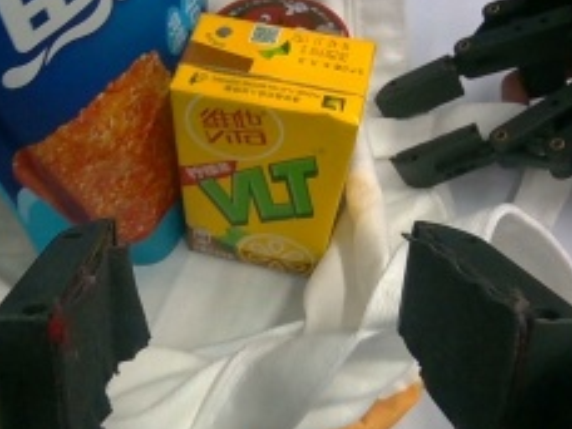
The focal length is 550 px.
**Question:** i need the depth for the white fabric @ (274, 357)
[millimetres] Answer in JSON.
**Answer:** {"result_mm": 153}

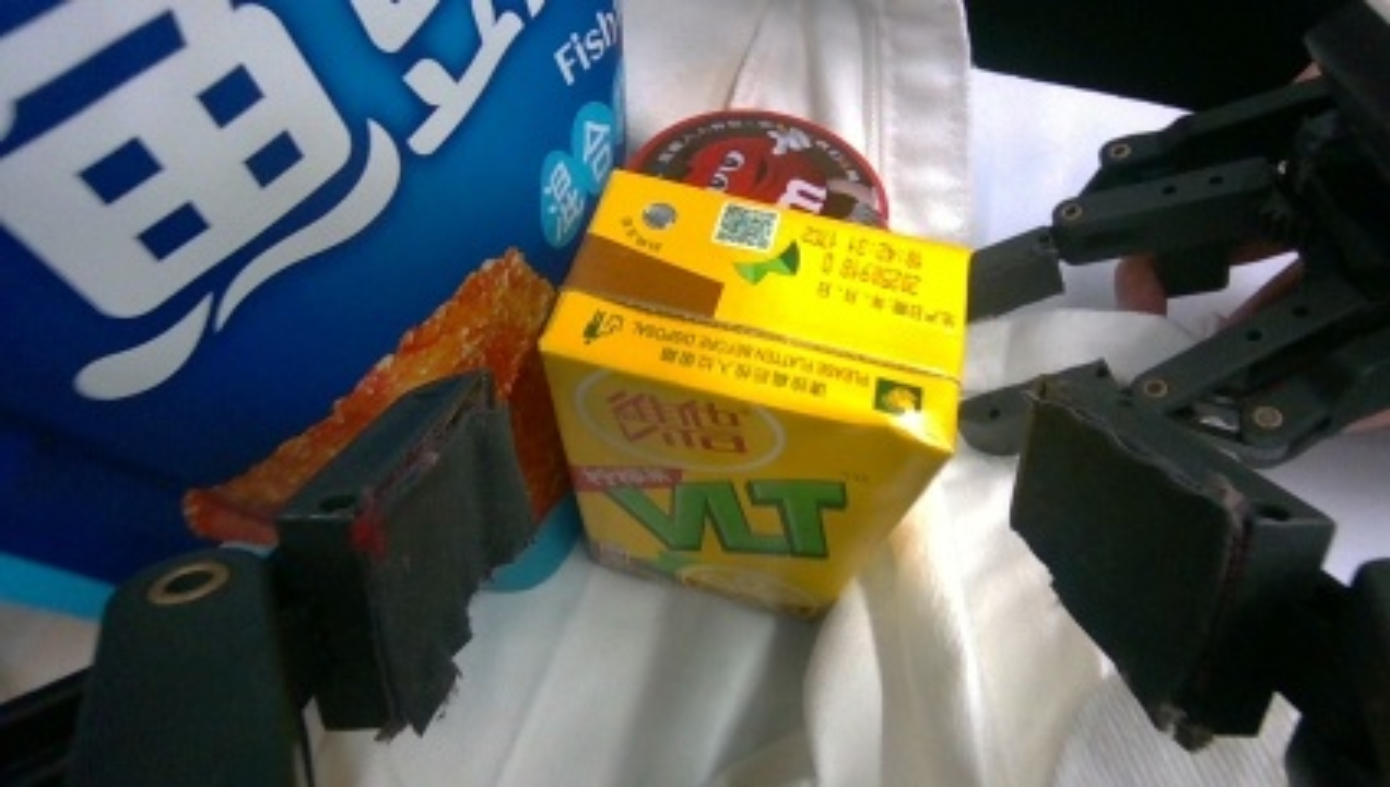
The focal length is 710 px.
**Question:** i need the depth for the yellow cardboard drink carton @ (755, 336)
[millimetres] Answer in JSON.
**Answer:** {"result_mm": 108}

